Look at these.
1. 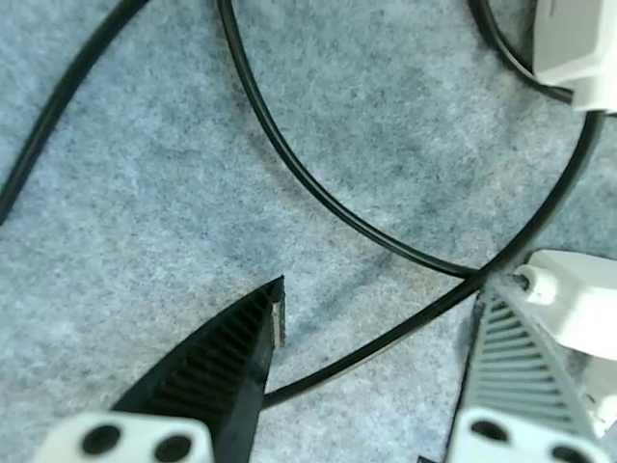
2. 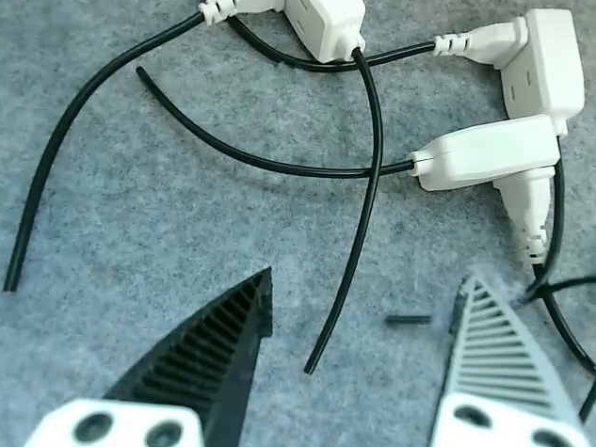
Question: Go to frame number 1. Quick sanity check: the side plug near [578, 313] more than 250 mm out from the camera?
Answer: no

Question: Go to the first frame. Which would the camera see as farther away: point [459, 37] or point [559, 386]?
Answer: That's point [459, 37].

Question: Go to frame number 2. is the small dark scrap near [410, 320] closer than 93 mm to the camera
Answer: no

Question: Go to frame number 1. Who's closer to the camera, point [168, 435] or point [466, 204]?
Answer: Point [168, 435] sits closer.

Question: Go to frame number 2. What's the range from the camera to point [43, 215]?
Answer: Roughly 158 mm from the viewpoint.

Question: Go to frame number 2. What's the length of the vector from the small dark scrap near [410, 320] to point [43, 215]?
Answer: 145 mm

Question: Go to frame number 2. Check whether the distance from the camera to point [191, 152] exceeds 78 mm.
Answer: yes

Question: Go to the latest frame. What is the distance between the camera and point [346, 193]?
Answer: The depth is 179 mm.

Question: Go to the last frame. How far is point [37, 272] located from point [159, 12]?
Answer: Estimated: 118 mm.

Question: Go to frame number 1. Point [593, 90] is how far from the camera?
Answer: I'd say 104 mm.

